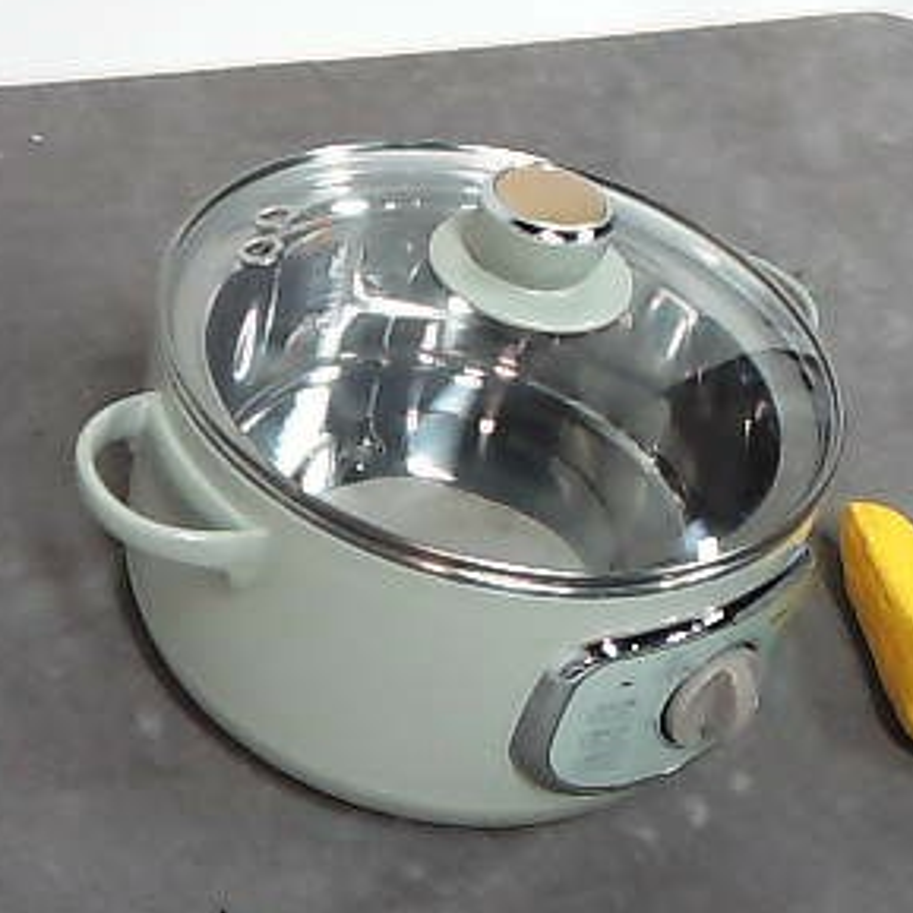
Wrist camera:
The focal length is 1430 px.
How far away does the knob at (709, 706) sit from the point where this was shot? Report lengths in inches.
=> Its depth is about 17.7 inches.
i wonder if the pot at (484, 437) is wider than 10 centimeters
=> Yes
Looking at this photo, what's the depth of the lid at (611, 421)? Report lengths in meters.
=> That's 0.586 meters.
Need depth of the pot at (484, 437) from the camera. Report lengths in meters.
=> About 0.592 meters.
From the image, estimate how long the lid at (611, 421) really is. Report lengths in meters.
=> Maybe 0.232 meters.
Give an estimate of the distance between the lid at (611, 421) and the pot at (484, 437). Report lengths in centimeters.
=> About 5.2 centimeters apart.
